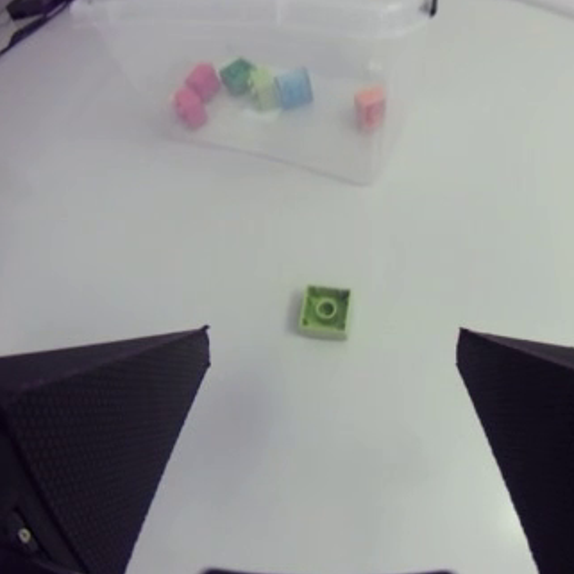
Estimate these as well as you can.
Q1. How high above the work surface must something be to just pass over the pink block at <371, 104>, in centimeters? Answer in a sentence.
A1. The top of the pink block at <371, 104> is 11.0 cm above the work surface.

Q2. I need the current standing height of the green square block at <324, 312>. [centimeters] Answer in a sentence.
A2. As it sits, the green square block at <324, 312> is 2.1 cm tall.

